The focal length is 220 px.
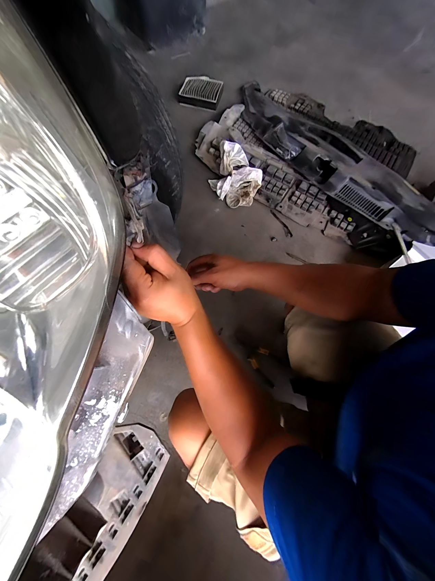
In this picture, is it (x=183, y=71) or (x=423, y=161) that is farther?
(x=183, y=71)

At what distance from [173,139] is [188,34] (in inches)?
57.69

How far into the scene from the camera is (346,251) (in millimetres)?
868

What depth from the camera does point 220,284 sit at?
1.255 feet

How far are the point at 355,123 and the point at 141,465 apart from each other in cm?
163.8

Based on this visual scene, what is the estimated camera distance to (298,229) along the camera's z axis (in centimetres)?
89.0

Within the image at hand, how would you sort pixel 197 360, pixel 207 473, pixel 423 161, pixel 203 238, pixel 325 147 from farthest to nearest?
1. pixel 423 161
2. pixel 325 147
3. pixel 203 238
4. pixel 207 473
5. pixel 197 360

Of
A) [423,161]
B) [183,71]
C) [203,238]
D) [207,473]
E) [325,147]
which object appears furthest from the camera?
[183,71]

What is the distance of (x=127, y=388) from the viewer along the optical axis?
183 millimetres

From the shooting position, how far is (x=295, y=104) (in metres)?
1.142

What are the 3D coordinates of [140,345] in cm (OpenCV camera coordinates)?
(-6.6, 4.7, 18.3)

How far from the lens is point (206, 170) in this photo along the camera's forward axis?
979 mm

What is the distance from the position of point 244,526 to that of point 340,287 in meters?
0.402

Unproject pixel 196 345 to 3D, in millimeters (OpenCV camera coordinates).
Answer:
(-27, 70, 276)

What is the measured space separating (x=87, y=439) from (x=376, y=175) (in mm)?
1201

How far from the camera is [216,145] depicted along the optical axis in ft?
3.248

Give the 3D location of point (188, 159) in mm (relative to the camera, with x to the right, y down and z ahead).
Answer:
(-132, -592, 977)

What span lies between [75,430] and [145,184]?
21.3 cm

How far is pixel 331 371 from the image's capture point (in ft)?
1.402

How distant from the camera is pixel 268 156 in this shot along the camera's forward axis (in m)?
0.975

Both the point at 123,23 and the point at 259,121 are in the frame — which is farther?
the point at 123,23

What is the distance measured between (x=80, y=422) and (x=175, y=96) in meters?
1.470

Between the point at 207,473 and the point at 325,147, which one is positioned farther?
the point at 325,147
